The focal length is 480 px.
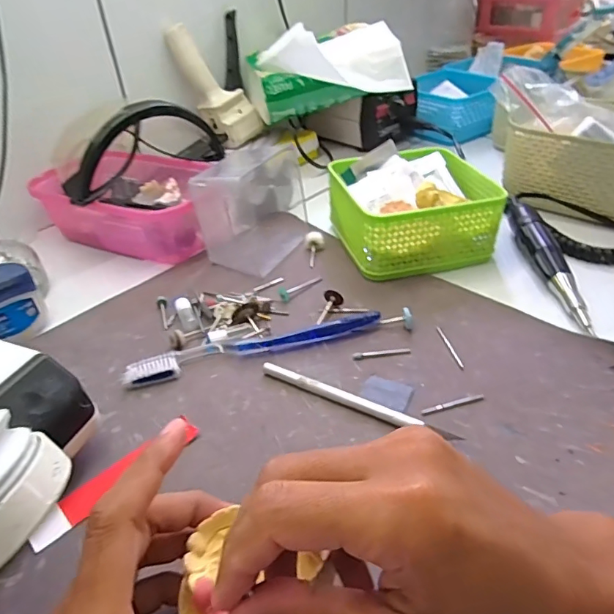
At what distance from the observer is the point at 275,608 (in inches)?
6.25

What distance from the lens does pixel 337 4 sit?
0.741 m

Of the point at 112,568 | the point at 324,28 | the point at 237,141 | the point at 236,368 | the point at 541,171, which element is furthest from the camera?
the point at 324,28

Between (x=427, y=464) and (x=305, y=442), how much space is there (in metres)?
0.150

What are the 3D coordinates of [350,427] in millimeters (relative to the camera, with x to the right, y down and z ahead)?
(27, 75, 300)

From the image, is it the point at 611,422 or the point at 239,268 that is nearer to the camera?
the point at 611,422

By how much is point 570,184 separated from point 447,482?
0.430 meters

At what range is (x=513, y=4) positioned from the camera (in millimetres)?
991

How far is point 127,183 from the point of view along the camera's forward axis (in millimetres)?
524

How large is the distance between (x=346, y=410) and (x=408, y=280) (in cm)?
16.2

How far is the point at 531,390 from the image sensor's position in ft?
1.052

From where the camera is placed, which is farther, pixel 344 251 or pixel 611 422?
pixel 344 251

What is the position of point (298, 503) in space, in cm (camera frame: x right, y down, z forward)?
(-0.3, 5.9, 14.5)

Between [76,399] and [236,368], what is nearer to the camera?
[76,399]

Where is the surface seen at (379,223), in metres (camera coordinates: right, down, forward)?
(0.059, -0.068, 0.393)

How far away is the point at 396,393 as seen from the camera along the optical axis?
1.048 ft

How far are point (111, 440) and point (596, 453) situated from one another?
290 mm

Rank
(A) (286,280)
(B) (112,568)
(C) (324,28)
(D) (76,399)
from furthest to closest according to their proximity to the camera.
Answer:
1. (C) (324,28)
2. (A) (286,280)
3. (D) (76,399)
4. (B) (112,568)

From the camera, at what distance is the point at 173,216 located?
17.44 inches

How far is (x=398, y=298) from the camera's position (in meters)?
0.405

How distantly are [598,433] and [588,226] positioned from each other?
26.7cm

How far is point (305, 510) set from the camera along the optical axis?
143 mm

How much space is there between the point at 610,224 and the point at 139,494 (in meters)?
0.485
